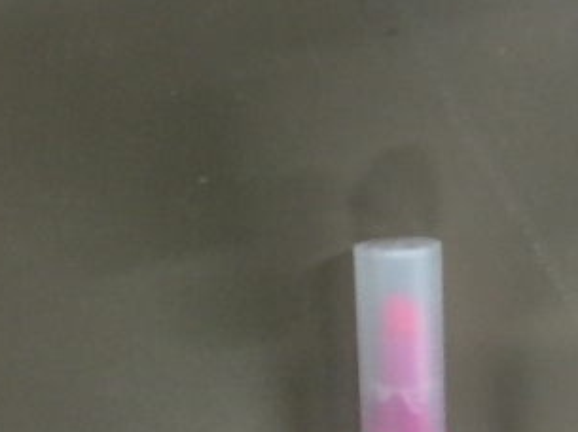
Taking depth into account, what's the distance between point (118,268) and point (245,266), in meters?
0.023 m.

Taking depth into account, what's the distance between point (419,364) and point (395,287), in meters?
0.014 m.

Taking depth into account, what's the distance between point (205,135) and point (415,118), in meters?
0.037 m.

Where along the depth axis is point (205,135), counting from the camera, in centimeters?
15.6 cm.

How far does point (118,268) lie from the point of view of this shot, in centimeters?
15.9 cm.

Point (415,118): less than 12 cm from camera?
No.

